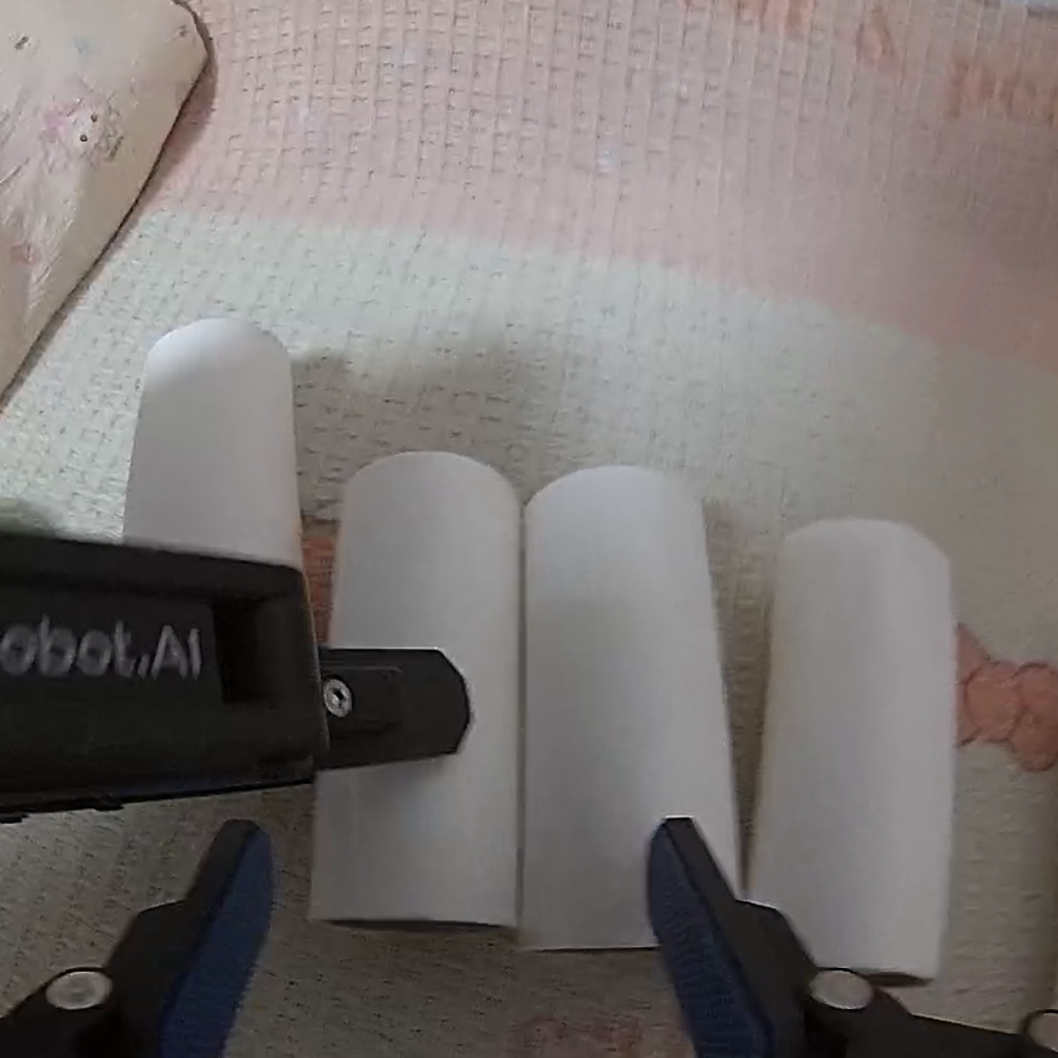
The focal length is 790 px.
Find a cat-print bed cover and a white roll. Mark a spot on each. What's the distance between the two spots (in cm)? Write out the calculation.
Cat-print bed cover: at (986, 155), depth ≈ 20.5 cm
White roll: at (586, 642), depth ≈ 14.9 cm
Difference in the image plane ≈ 25.0 cm
Depth difference = 20.5 - 14.9 = 5.6 cm
Total distance = √(difference in the image plane² + depth difference²) = √(25.0² + 5.6²) = 25.6 cm
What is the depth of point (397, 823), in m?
0.13
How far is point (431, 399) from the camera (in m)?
0.21
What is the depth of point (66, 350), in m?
0.23
